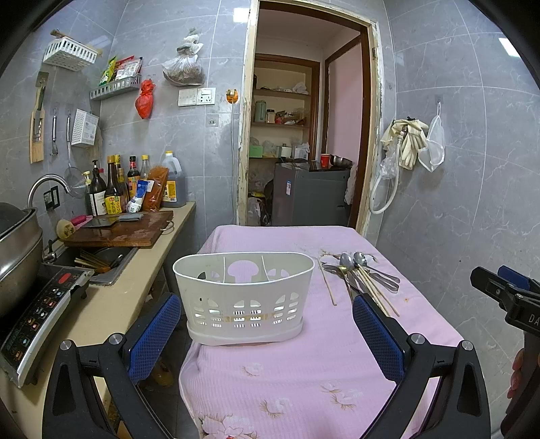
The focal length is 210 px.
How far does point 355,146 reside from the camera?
1414 mm

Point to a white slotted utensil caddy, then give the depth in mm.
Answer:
(244,297), 244 mm

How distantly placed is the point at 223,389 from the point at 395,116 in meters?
1.36

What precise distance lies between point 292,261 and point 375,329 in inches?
8.90

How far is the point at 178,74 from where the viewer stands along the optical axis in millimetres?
616

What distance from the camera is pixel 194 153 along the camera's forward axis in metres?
0.86

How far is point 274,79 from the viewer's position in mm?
1842

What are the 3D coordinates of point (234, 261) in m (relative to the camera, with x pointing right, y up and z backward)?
(-0.048, -0.039, -0.306)

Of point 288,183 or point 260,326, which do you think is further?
point 288,183

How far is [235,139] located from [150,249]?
624 millimetres

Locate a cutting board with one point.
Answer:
(122, 231)

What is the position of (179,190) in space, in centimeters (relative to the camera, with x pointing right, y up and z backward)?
(-38.3, 20.0, -84.4)

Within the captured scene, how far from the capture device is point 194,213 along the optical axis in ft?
3.20

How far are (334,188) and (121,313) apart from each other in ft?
4.79

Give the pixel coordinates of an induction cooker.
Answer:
[37,314]

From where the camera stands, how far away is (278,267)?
31.3 cm

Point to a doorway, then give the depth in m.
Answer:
(304, 152), 2.067 m

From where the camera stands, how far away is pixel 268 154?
82.58 inches

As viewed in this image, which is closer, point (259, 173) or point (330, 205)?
point (330, 205)

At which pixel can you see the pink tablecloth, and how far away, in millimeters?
(304, 371), 243 millimeters

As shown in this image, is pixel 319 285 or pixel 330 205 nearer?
pixel 319 285

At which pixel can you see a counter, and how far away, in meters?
[111,304], 0.305 meters

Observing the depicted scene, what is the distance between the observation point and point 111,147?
753 millimetres
